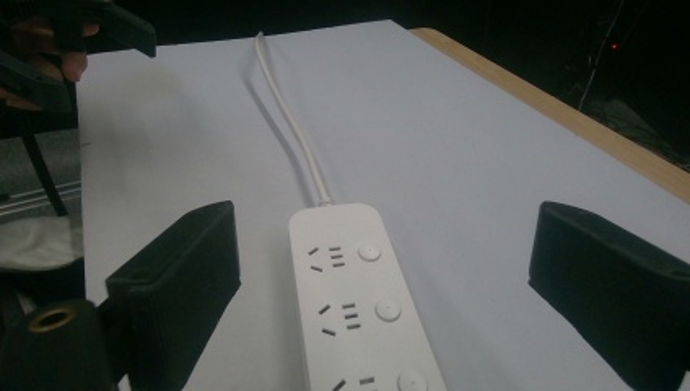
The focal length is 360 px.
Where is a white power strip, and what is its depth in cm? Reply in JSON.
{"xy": [366, 351], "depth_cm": 18.8}
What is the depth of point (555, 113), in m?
0.444
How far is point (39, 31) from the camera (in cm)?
27.8
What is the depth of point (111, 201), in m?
0.291
